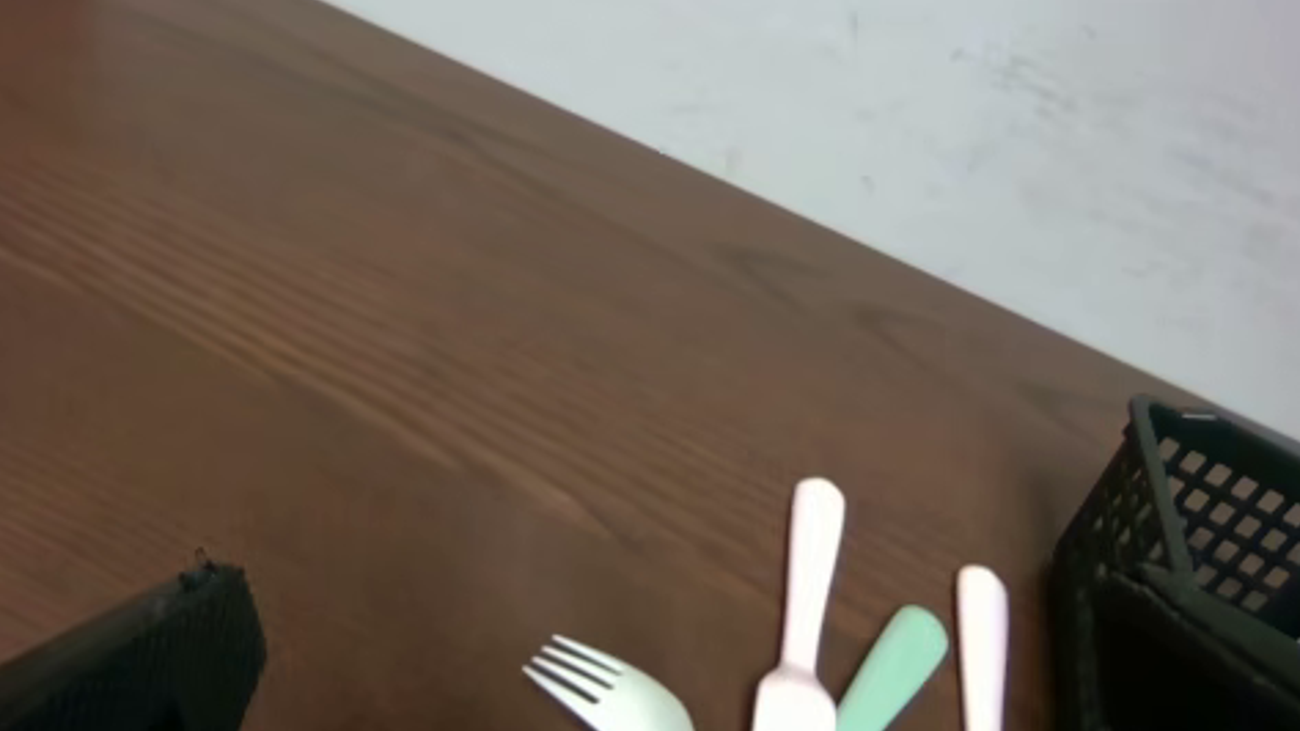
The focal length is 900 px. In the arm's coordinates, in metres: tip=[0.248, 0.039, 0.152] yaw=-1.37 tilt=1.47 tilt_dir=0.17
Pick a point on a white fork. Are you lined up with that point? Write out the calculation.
White fork: pixel (798, 710)
Spot straight below the gripper: below the picture
Gap right in the picture ≈ 0.114 m
Gap up in the picture ≈ 0.118 m
Picture right, in the arm's axes = (cos(yaw), sin(yaw)) = (cos(-1.37), sin(-1.37)) = (0.199, -0.980)
Picture up, in the arm's axes = (-sin(yaw), cos(yaw)) = (0.980, 0.199)
Move = gap right × picture right + gap up × picture up = 0.114 × (0.199, -0.980) + 0.118 × (0.980, 0.199) = (0.138, -0.088) m
Target = tip + move = (0.248, 0.039) + (0.138, -0.088) = (0.386, -0.049) m
Length of the move = √(0.138² + (-0.088)²) = 0.164 m
Lined up (within 0.02 m)? 0.164 ≥ 0.02, so no
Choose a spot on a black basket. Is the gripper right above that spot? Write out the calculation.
Black basket: pixel (1213, 507)
Spot straight below the gripper: below the picture
Gap right in the picture ≈ 0.288 m
Gap up in the picture ≈ 0.210 m
Picture right, in the arm's axes = (cos(yaw), sin(yaw)) = (cos(-1.37), sin(-1.37)) = (0.199, -0.980)
Picture up, in the arm's axes = (-sin(yaw), cos(yaw)) = (0.980, 0.199)
Move = gap right × picture right + gap up × picture up = 0.288 × (0.199, -0.980) + 0.210 × (0.980, 0.199) = (0.263, -0.240) m
Target = tip + move = (0.248, 0.039) + (0.263, -0.240) = (0.511, -0.201) m
Length of the move = √(0.263² + (-0.240)²) = 0.356 m
Lined up (within 0.02 m)? 0.356 ≥ 0.02, so no
